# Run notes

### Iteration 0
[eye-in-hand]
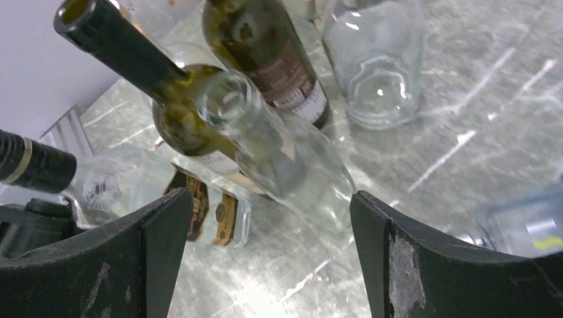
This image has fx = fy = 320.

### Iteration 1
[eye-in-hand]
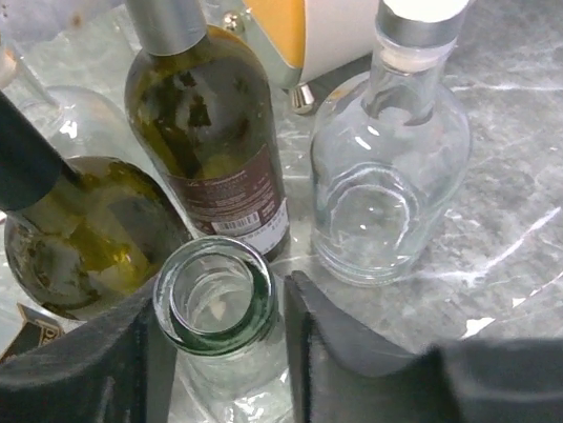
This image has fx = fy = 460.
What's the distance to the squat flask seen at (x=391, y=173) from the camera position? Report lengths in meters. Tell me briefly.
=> 0.253 m from the camera.
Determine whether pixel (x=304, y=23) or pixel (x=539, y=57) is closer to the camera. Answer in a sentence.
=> Pixel (x=304, y=23) is nearer.
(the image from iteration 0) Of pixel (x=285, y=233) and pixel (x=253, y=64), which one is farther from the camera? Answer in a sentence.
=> Pixel (x=285, y=233) sits farther back.
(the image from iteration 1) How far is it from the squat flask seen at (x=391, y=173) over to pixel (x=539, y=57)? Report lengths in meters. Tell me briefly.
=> About 0.298 m, straight-line.
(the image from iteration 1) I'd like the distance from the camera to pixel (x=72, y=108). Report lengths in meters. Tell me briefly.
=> About 0.263 m from the camera.
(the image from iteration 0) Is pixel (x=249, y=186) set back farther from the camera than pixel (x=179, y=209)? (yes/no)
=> yes
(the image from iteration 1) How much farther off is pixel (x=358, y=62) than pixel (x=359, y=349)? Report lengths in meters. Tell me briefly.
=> by 0.382 m
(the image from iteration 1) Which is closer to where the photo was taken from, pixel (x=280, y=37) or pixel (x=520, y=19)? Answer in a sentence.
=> Pixel (x=280, y=37) is the nearer one.
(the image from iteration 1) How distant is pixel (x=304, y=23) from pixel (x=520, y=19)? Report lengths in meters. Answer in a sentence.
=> It comes to 0.286 m.
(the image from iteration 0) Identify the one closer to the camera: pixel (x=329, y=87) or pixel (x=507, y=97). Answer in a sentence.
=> That's pixel (x=507, y=97).
